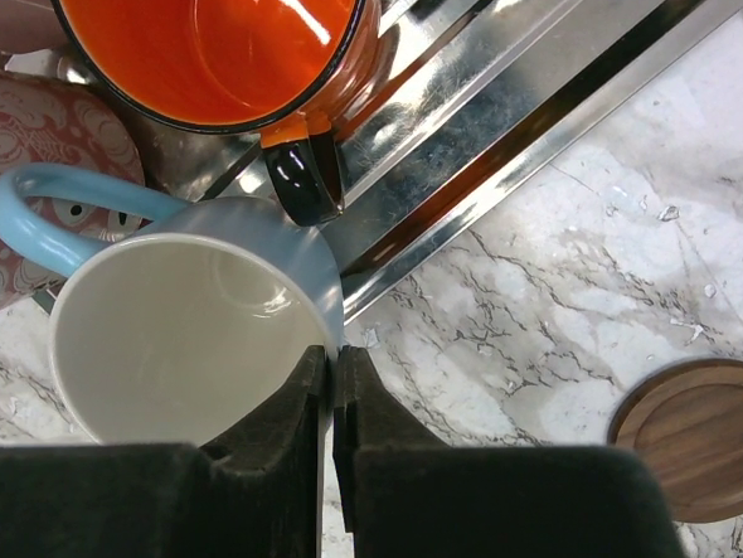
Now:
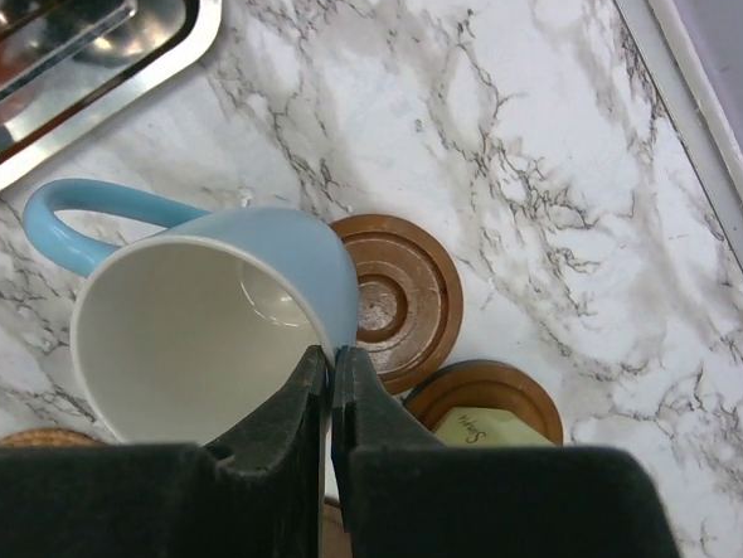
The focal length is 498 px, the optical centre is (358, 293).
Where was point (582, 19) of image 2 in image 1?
out of view
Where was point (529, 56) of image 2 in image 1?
out of view
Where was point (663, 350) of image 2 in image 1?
out of view
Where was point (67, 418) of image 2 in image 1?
hidden
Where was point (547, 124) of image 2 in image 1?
out of view
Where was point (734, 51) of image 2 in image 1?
out of view
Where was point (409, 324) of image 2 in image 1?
out of view
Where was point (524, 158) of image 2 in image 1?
out of view
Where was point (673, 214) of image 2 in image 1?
out of view
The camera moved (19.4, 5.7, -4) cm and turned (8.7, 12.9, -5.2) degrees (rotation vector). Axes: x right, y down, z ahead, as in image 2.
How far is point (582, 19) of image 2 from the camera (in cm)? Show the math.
Same point in image 1: out of view, so can't triangulate
Depth by eye ≈ 29.0 cm
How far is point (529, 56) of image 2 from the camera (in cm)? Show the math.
Same point in image 1: out of view, so can't triangulate
Depth by eye ≈ 29.0 cm
